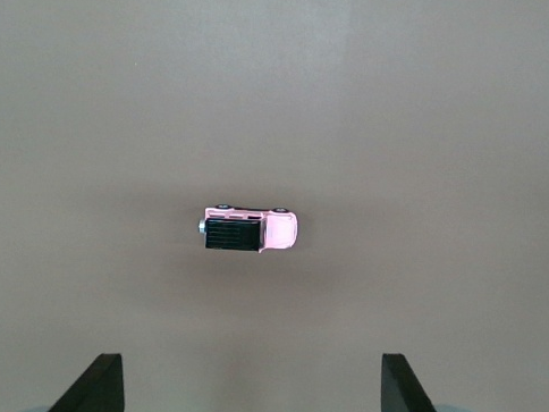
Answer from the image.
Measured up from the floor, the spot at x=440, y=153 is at 0.0 centimeters.
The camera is 60.0 centimeters above the floor.
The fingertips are 45.3 centimeters off the floor.
